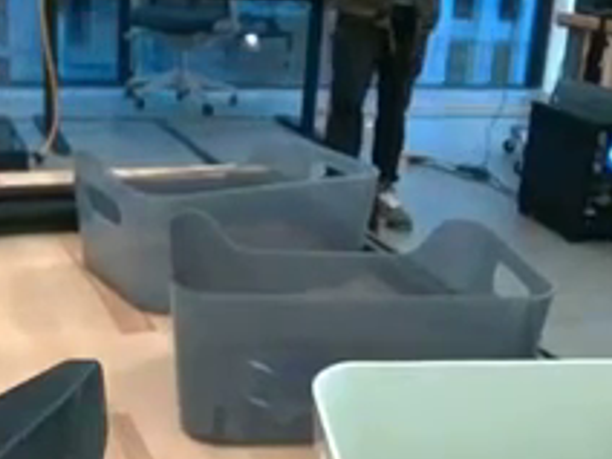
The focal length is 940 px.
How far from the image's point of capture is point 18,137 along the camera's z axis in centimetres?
92.5

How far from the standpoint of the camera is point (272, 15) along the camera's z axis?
4.03 m

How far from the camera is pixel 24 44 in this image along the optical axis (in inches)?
149.72

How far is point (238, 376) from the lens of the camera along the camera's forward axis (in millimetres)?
451

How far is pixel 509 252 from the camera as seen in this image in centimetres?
53.5

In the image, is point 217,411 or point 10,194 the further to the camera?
point 10,194

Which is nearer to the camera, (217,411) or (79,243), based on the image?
(217,411)

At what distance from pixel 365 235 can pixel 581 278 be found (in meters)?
2.32

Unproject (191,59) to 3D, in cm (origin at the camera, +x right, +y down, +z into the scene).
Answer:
(-48.0, -72.2, 404.9)

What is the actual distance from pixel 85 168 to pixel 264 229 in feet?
0.42

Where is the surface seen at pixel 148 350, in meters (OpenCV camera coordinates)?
(-0.092, 0.072, 0.559)

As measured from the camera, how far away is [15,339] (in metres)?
0.56

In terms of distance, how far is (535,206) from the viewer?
3.35 metres

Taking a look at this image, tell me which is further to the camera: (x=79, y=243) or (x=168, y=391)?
(x=79, y=243)

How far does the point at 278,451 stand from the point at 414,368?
0.12 m

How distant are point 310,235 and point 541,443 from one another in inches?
11.56

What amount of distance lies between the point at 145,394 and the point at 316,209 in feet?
0.68

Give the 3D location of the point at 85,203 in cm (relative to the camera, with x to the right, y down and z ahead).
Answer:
(-15.1, -1.7, 65.3)

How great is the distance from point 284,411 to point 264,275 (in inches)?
4.93

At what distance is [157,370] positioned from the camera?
53.5 cm

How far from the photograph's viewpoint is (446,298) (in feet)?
1.48
